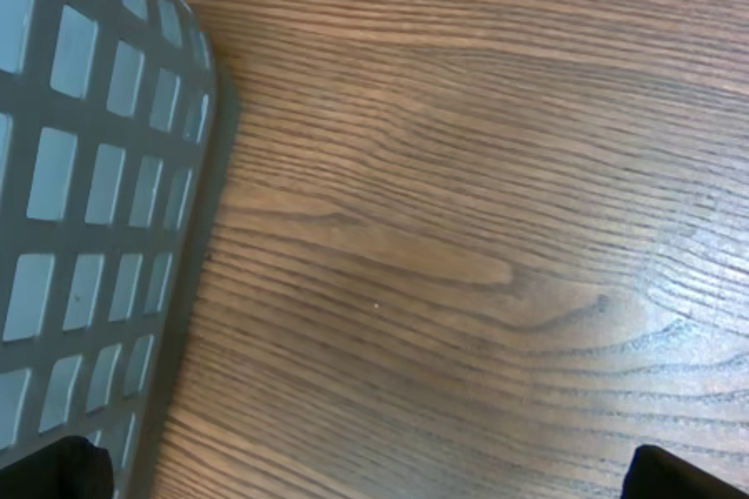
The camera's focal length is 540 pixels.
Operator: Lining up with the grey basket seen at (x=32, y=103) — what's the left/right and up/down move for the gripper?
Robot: Just 85mm left and 52mm up.
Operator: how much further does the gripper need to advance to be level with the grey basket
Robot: Something like 74mm.
